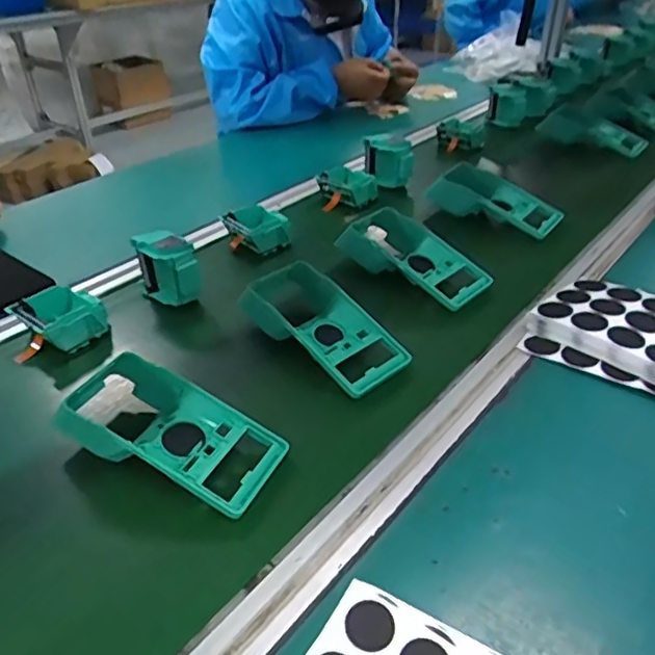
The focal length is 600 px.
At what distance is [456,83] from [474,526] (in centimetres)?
141.6

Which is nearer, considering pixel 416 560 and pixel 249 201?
pixel 416 560

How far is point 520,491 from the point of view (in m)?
0.46

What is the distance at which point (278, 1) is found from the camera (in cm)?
121.3

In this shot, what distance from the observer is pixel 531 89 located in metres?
1.26

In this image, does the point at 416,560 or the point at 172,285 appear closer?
the point at 416,560

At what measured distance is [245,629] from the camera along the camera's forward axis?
0.37 meters

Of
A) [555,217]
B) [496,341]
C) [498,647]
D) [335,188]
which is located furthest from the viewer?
[335,188]

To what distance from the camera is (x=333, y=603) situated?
1.248 ft

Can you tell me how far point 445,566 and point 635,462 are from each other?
0.672 ft

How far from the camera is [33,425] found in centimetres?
54.0

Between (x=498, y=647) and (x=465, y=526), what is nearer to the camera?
(x=498, y=647)

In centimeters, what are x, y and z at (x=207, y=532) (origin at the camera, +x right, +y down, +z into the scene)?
(-8.7, 14.9, 43.4)

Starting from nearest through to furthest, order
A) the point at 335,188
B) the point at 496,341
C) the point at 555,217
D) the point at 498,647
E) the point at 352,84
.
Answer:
1. the point at 498,647
2. the point at 496,341
3. the point at 555,217
4. the point at 335,188
5. the point at 352,84

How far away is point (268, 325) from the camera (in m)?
0.61

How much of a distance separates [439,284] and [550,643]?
400 mm

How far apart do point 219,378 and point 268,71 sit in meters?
0.80

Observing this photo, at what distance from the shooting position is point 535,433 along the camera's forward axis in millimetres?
508

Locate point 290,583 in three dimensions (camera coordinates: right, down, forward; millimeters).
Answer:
(-24, 169, 393)

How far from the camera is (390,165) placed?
0.95m

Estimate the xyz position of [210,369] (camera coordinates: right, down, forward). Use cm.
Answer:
(-13.6, 4.9, 69.4)

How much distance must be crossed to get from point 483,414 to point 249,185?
91.5cm

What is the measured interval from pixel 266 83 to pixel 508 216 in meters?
0.64
